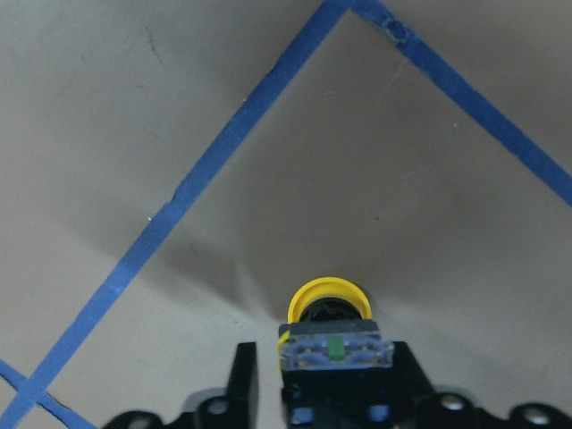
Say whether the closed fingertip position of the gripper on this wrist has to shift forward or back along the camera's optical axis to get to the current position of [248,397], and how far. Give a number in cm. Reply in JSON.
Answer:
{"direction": "back", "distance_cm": 4.1}

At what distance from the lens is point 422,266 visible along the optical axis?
0.20m

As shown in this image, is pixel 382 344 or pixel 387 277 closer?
pixel 382 344

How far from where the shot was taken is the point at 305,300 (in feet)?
0.61

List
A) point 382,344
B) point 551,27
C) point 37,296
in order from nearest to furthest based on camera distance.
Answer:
point 382,344 < point 551,27 < point 37,296

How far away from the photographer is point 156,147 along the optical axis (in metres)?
0.19

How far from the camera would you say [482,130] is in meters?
0.18

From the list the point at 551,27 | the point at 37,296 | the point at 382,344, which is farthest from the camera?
the point at 37,296

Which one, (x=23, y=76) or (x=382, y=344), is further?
(x=23, y=76)

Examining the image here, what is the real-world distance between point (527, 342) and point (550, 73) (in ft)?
0.41

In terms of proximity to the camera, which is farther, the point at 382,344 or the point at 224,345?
the point at 224,345

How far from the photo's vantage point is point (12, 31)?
178 millimetres

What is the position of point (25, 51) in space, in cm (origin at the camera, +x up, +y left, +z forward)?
(7.2, 11.5, 18.0)

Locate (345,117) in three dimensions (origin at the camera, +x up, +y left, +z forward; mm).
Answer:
(44, -25, 184)

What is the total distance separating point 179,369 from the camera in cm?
20.4

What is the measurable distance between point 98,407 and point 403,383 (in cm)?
15.8

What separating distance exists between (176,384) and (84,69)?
0.15m

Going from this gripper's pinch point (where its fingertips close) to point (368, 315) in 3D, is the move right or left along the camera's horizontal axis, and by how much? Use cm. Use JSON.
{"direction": "right", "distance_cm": 2.3}

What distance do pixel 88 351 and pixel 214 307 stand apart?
6.6cm

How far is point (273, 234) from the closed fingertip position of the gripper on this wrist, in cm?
6.2

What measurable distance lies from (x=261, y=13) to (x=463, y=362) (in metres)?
0.19

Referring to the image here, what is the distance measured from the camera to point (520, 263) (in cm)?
19.4

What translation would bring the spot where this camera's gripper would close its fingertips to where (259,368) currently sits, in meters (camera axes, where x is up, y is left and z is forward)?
(-0.017, 0.027, 0.043)

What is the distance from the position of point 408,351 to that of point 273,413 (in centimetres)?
9.5

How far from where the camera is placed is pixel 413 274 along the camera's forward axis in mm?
195

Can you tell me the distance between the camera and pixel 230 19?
0.18 metres

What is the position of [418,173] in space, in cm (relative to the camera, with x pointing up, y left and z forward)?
(1.9, -5.9, 18.7)
